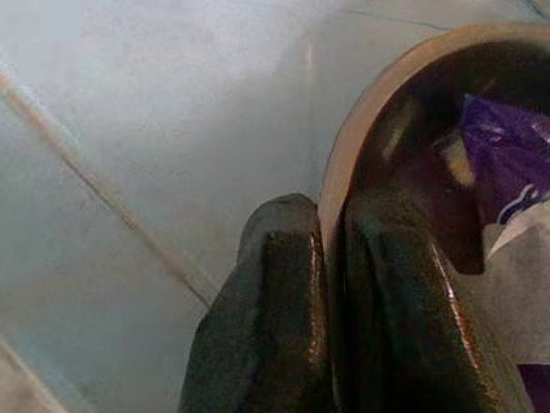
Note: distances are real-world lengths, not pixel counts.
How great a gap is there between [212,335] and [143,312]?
0.045 metres

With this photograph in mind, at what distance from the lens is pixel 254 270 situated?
6.9 centimetres

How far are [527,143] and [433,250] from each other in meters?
0.073

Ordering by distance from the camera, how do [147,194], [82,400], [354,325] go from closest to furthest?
[354,325] → [82,400] → [147,194]

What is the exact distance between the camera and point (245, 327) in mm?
62

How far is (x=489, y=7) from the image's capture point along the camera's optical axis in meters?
0.204

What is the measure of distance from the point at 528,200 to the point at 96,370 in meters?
0.100

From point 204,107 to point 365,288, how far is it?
0.078 meters

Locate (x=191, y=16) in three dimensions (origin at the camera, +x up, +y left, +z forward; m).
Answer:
(0.054, 0.024, 0.146)

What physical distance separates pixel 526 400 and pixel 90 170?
9.5cm

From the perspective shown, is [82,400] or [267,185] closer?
[82,400]

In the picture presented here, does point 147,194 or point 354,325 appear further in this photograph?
point 147,194

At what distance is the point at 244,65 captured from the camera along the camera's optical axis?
0.144m

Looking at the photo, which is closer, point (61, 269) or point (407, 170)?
point (61, 269)

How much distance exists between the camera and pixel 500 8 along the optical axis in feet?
0.674

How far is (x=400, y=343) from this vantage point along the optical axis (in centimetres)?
6.1

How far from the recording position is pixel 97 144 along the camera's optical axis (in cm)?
11.9

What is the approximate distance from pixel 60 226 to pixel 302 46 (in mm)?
88

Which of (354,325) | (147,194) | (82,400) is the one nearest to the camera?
(354,325)

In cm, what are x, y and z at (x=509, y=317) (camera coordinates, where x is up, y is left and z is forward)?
(-2.3, -4.8, 10.7)

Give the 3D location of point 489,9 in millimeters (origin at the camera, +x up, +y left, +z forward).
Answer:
(79, -86, 203)

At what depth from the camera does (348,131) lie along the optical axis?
110 millimetres

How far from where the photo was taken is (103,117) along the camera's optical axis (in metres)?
0.123
